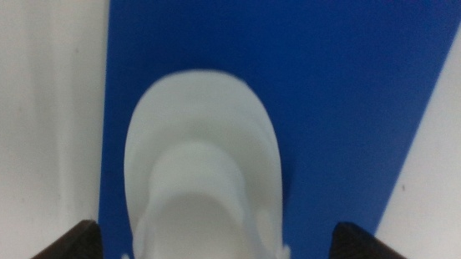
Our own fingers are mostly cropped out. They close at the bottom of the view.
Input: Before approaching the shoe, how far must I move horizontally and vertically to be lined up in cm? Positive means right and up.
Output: -0.1, 1.3
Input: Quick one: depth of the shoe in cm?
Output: 13.0
